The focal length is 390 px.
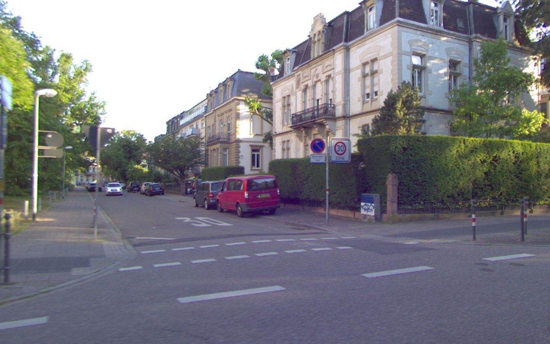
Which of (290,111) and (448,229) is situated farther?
(290,111)

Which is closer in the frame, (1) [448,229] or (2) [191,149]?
(1) [448,229]

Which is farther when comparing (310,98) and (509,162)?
(310,98)

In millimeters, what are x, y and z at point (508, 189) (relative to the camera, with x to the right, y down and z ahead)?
(10567, 766, 17673)

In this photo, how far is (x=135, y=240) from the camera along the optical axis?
11.1 m

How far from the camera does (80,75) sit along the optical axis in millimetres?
63582

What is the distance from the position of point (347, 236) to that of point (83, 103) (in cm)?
5851

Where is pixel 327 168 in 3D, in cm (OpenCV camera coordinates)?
(228, -14, 1708)

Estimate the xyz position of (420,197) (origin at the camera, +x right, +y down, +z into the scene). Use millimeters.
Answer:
(5698, 937, 15287)

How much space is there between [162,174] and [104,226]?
55.0m

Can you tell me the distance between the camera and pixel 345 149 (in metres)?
15.5

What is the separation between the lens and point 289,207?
2128 centimetres

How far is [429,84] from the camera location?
78.3 feet

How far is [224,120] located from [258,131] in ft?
15.8

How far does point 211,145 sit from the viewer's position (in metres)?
49.5

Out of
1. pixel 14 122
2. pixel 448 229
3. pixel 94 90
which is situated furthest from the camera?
pixel 94 90

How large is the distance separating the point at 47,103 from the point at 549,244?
1040 inches

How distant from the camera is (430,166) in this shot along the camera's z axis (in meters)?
15.4

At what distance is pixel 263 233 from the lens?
11.9 metres

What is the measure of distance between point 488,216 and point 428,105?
968 cm

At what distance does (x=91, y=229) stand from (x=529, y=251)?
40.0ft

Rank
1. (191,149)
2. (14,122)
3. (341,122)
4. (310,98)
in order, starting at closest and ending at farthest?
(14,122), (341,122), (310,98), (191,149)

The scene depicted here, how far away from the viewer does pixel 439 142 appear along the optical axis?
618 inches
